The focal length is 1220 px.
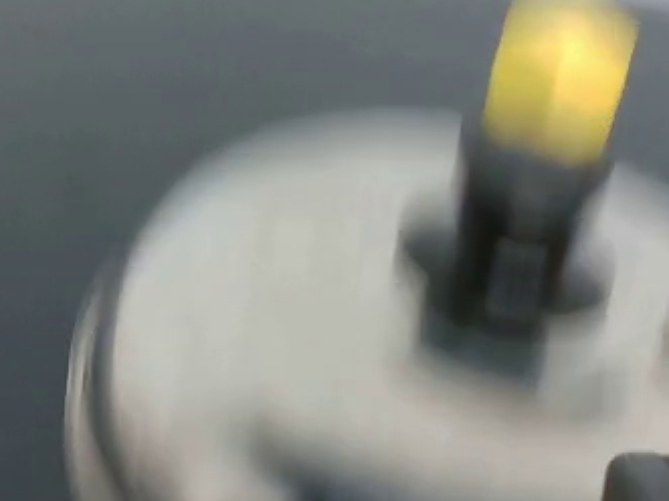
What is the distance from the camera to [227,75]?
1.800ft

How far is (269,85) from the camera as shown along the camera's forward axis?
0.549 m

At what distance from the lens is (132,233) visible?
0.429 m

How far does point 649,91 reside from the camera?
0.621 metres

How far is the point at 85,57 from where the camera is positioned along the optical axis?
538 millimetres

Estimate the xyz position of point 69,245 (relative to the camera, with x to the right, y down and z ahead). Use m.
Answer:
(-0.091, -0.002, 0.416)

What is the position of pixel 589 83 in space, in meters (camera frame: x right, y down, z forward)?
(0.105, -0.070, 0.521)

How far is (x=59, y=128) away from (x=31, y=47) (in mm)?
75

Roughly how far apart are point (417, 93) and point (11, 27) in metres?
0.190

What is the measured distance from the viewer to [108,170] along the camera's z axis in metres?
0.461

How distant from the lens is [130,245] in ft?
1.384

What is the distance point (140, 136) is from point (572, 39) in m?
0.197

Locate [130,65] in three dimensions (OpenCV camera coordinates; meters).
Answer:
(-0.091, -0.083, 0.540)

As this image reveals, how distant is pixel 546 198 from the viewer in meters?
0.320

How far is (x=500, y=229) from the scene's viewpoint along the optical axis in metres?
0.323

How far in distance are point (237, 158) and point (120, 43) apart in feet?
0.355

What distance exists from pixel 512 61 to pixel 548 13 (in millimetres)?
166
